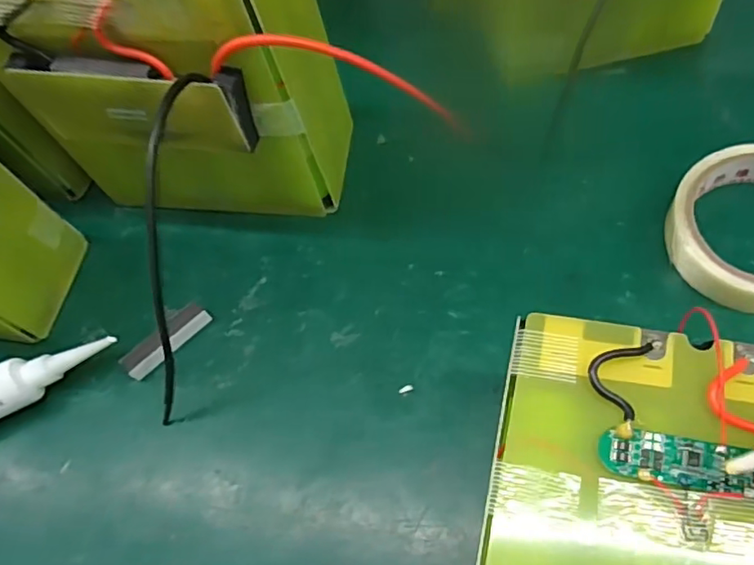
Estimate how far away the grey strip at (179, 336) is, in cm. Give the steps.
Edge pixels: (127, 372), (202, 308)
Real span ≈ 5.5 cm
Span in pixels = √((202 - 127)² + (372 - 308)²) = 99 px
Focal length ≈ 560 px
Depth = focal length · real span / span in pixels = 560 · 5.5 / 99 = 31.1 cm
